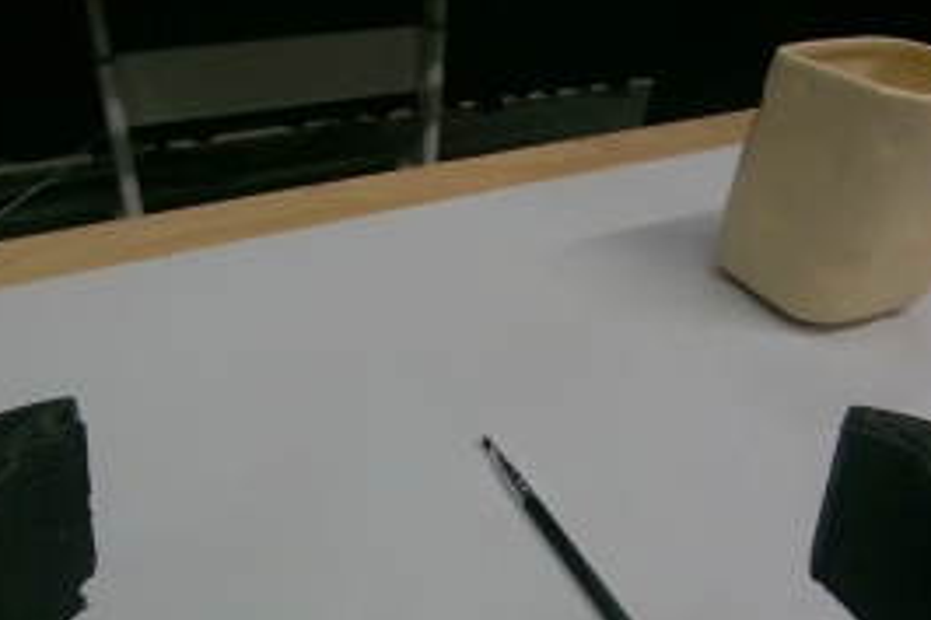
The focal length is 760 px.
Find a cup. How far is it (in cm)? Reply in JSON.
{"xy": [890, 117], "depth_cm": 29.8}
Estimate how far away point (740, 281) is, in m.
0.392
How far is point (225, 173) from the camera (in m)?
2.006
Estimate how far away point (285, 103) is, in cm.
173.7
